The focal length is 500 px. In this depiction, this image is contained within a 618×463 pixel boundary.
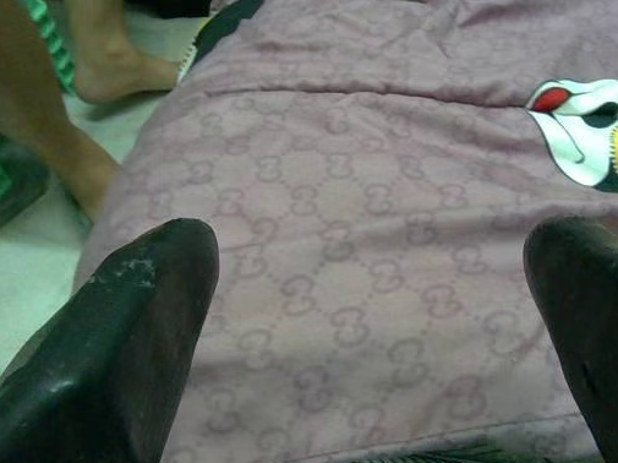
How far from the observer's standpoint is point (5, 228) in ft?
2.633

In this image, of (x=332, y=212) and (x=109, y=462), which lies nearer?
(x=109, y=462)

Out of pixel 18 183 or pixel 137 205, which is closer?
pixel 137 205

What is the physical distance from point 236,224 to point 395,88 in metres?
0.124

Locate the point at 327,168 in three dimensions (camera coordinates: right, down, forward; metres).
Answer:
(0.009, -0.031, 0.240)

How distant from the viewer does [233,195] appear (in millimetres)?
233

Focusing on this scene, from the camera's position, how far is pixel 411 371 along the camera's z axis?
0.174 meters

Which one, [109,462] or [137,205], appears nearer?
[109,462]

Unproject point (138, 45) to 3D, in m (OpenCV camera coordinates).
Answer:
(-0.345, -0.377, 1.023)

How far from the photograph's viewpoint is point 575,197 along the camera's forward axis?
22.2 cm

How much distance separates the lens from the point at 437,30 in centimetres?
32.1

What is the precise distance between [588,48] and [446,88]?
4.37 inches

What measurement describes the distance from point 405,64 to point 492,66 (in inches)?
2.06

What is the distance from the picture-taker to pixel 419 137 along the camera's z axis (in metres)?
0.253

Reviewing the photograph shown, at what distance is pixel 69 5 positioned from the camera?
2.658 feet

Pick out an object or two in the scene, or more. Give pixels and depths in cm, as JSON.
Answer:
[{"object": "purple cloth", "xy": [364, 287], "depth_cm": 19.0}]

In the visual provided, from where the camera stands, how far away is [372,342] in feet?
0.577

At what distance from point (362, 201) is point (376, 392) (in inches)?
3.43
